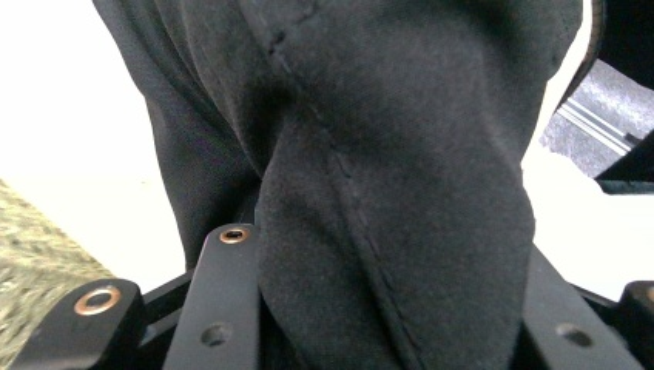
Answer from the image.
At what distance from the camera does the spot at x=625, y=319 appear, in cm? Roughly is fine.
About 7 cm.
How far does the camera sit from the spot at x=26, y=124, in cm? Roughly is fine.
About 24 cm.
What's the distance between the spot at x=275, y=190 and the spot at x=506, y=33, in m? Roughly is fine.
About 0.05 m.
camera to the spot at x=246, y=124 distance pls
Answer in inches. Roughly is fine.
About 3 in.
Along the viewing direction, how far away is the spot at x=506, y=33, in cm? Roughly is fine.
About 5 cm.
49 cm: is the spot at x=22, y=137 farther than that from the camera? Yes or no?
No.
